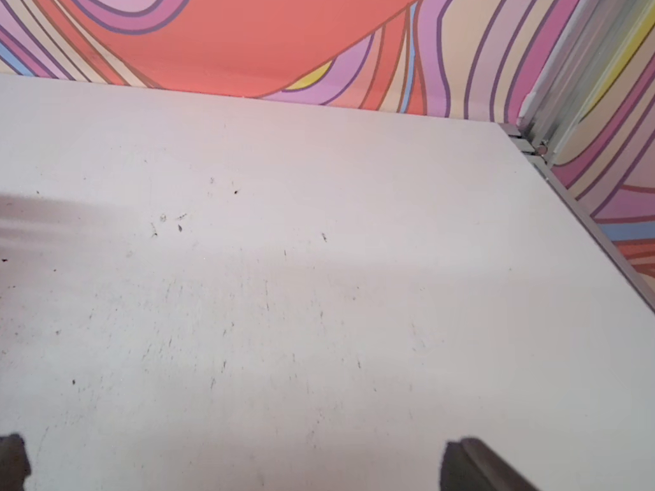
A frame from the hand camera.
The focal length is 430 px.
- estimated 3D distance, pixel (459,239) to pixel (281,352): 6.5 inches
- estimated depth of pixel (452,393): 9.3 inches
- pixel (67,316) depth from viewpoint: 8.0 inches
